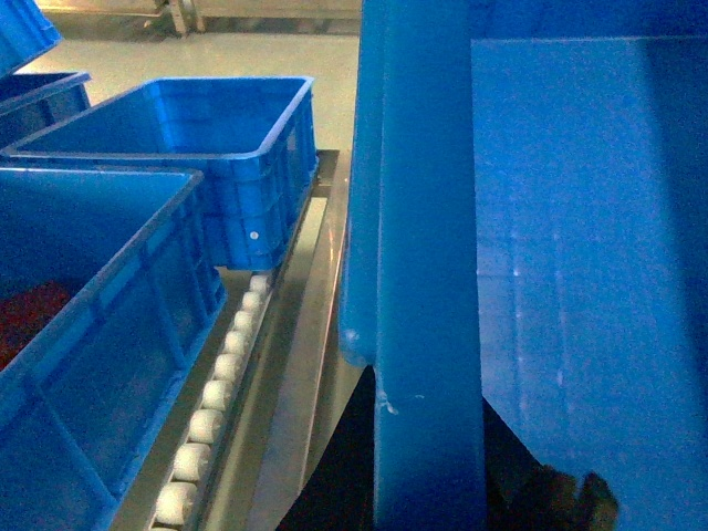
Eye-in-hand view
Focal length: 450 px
**Question:** Which object, the spot at (585, 514) or the spot at (10, 311), has more distance to the camera?
**Answer:** The spot at (10, 311).

**Question:** Estimate the distance between the camera and the spot at (25, 336). (in centimetres)
**Answer:** 46.2cm.

**Question:** Tell me how far it is between the spot at (25, 336) and the spot at (20, 290). (in centimetres)
**Answer:** 14.8cm.

**Question:** How much greater is the camera distance to the spot at (193, 126) than to the spot at (20, 290)? (in centimetres)
**Answer:** 32.9cm.

**Question:** Could you figure out which of the spot at (377, 322) and the spot at (526, 19) is farther away?
**Answer:** The spot at (526, 19).

**Question:** How far is the spot at (585, 514) away from the spot at (377, 322)? (in centimetres)
**Answer:** 4.1cm.

